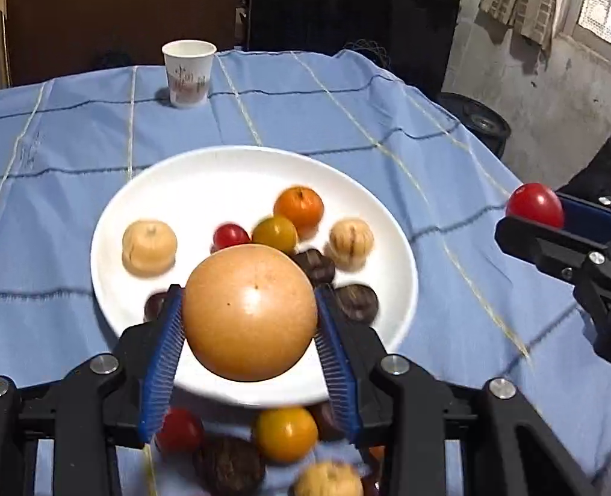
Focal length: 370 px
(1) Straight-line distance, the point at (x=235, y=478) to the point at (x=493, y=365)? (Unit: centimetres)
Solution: 22.9cm
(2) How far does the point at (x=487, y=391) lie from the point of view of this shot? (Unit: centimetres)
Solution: 7.5cm
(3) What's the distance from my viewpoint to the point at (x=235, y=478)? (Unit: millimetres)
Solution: 181mm
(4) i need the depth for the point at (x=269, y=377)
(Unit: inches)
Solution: 4.1in
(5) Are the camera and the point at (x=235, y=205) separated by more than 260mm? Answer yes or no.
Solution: yes
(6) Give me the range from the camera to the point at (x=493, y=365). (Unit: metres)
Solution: 0.286m
